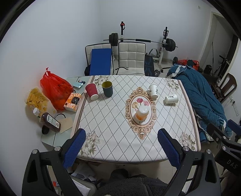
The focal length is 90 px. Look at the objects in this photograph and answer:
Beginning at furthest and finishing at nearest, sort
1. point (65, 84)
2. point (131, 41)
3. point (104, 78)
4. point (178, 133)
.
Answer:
point (131, 41) → point (104, 78) → point (65, 84) → point (178, 133)

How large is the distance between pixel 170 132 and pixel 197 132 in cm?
26.1

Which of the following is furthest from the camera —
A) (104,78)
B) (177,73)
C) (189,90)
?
(177,73)

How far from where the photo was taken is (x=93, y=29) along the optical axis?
4.147ft

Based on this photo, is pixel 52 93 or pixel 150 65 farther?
pixel 150 65

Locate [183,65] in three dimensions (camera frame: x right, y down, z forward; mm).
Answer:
(1694, -989, 1975)

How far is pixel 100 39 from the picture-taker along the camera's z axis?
1.725 metres

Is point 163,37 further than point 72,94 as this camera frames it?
Yes

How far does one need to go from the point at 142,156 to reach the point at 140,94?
17.26 inches

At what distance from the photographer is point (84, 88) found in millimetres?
748

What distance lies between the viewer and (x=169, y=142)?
0.257ft

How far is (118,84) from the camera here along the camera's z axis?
765mm

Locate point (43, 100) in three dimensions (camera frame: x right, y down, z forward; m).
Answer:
(-0.520, -0.009, 0.453)

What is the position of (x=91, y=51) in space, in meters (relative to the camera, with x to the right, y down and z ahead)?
(-0.432, -0.731, 1.179)

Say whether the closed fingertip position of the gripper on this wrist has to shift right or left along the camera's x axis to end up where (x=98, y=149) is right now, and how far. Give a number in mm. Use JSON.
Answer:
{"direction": "left", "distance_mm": 128}

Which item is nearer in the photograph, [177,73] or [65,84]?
[65,84]

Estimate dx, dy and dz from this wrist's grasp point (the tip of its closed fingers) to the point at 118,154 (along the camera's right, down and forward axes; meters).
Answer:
(-0.018, 0.258, 0.318)

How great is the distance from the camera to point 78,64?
108.5 cm

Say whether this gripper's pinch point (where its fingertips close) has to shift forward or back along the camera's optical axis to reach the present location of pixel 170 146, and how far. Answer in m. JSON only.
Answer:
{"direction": "back", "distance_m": 0.054}

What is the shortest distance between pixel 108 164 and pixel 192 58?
11.343 feet

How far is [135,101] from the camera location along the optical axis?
2.156 feet

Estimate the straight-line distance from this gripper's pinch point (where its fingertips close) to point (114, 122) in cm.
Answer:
44.9

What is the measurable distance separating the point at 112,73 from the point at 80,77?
623mm

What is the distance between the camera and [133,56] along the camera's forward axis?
1.294m

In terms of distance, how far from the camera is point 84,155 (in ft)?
1.444

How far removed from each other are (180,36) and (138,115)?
2.598 metres

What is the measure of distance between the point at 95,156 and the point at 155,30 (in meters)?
2.592
